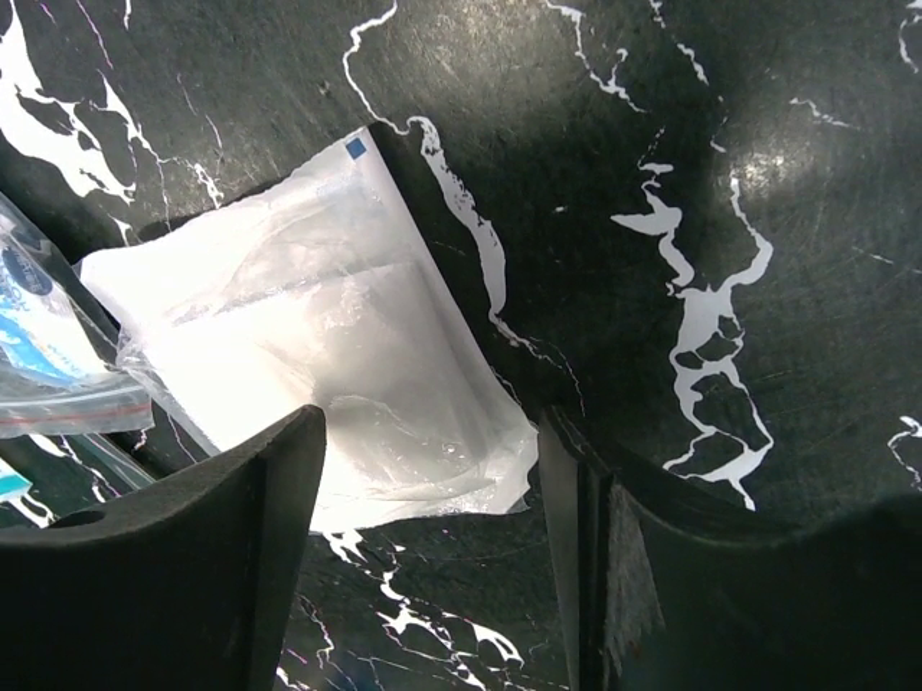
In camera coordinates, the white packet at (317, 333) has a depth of 13 cm.
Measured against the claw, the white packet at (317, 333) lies left.
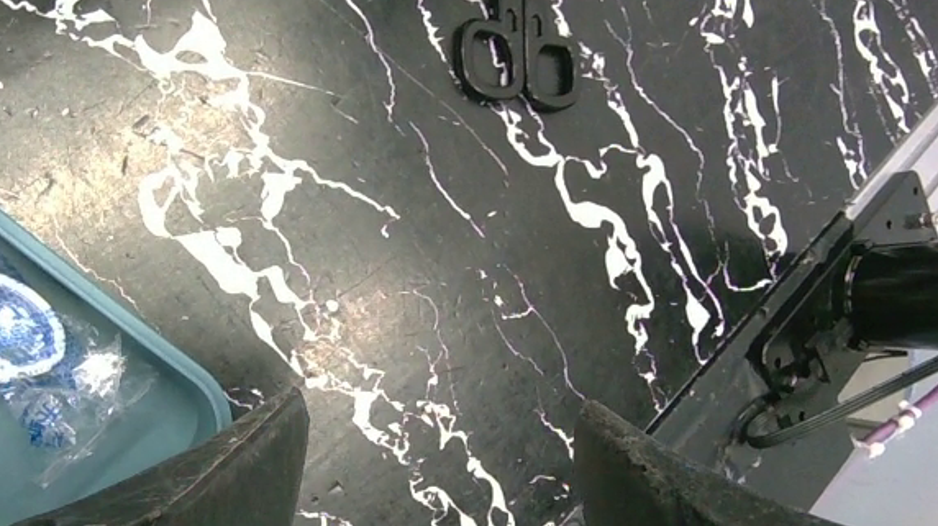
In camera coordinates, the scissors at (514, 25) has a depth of 27 cm.
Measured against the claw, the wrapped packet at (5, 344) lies left.
